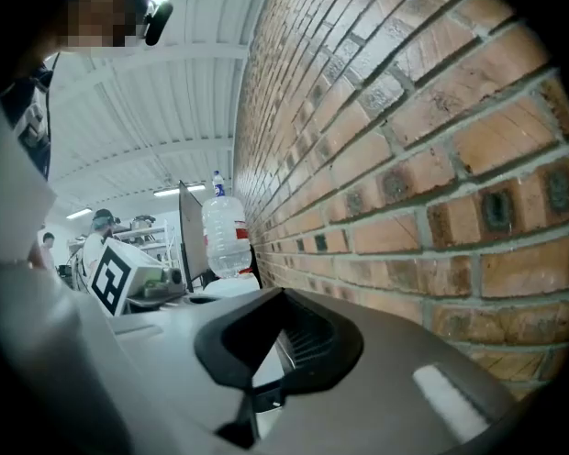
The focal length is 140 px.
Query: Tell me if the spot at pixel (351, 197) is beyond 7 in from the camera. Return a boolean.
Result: true
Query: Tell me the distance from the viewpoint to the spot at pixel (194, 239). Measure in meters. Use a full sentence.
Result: The spot at pixel (194, 239) sits 1.222 m from the camera.
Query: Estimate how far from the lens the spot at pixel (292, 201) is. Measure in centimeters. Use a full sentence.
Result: The z-distance from the camera to the spot at pixel (292, 201) is 42.2 cm.
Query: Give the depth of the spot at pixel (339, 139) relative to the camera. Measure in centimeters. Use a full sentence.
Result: The camera sees the spot at pixel (339, 139) at a depth of 21.1 cm.
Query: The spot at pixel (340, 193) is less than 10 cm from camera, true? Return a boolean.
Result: false
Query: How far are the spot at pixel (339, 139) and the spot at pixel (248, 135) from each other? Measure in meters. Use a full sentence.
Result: The distance of the spot at pixel (339, 139) from the spot at pixel (248, 135) is about 0.864 m.
